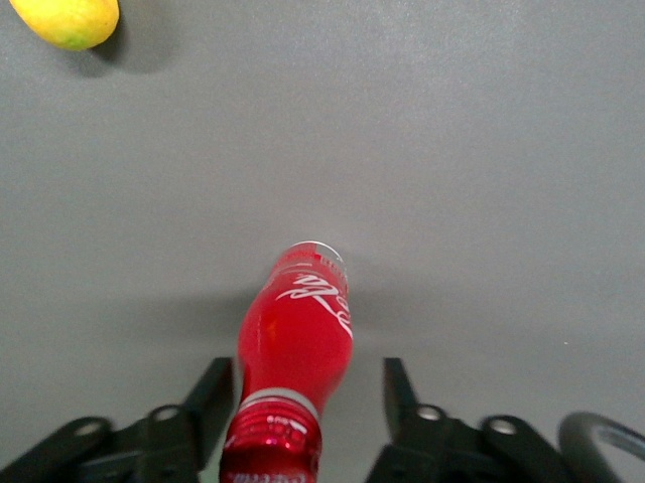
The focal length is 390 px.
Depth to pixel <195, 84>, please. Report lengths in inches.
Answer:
9.9 inches.
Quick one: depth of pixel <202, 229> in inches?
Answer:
The camera is 10.7 inches from pixel <202, 229>.
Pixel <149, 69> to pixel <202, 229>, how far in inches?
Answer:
Just about 4.3 inches.
